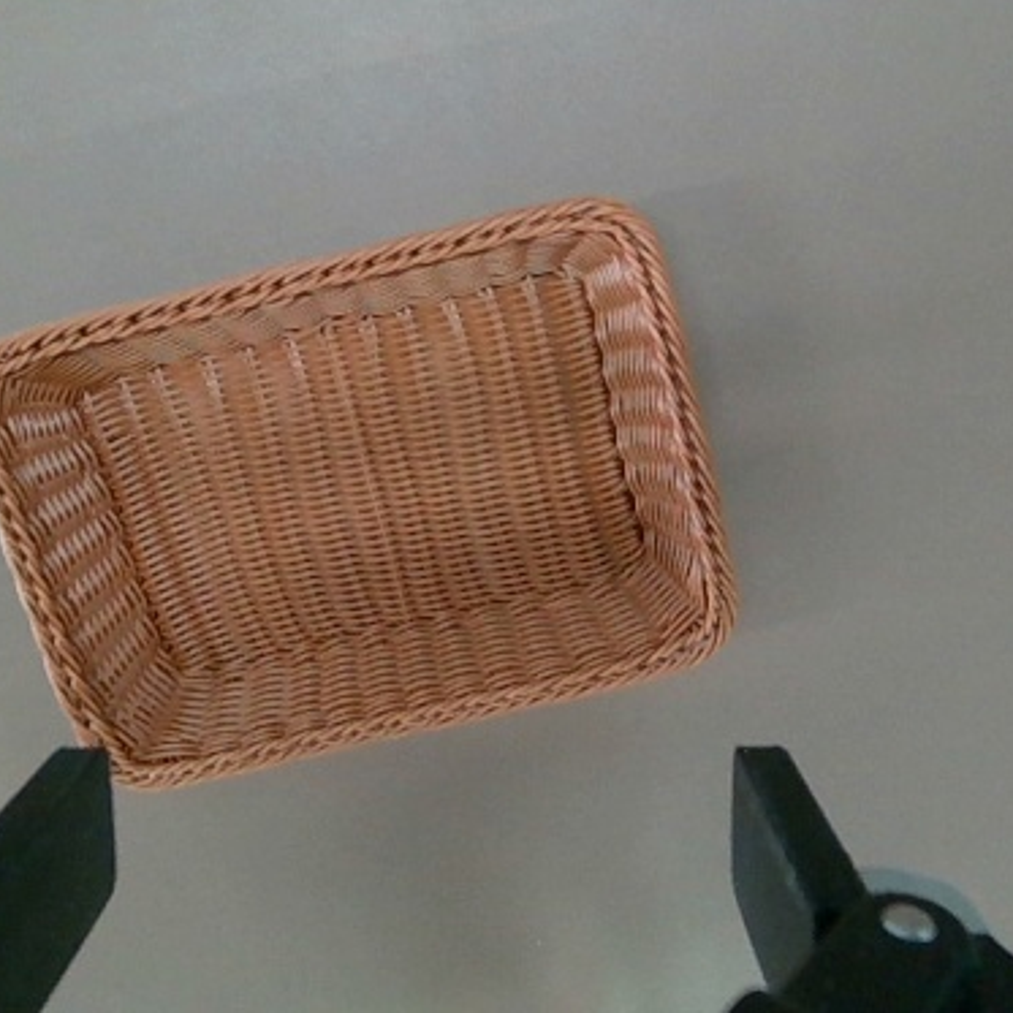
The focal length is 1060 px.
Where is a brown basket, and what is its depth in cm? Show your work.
Pixel: (384, 490)
Endpoints: (16, 579), (695, 418)
Apparent size = sqrt((695 - 16)^2 + (579 - 418)^2) = 698 px
Physical size ≈ 34.3 cm
Depth = focal length * physical size / apparent size = 1060 * 34.3 / 698 = 52.1 cm
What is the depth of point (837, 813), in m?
0.614
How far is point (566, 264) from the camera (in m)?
0.544
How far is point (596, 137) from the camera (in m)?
0.541
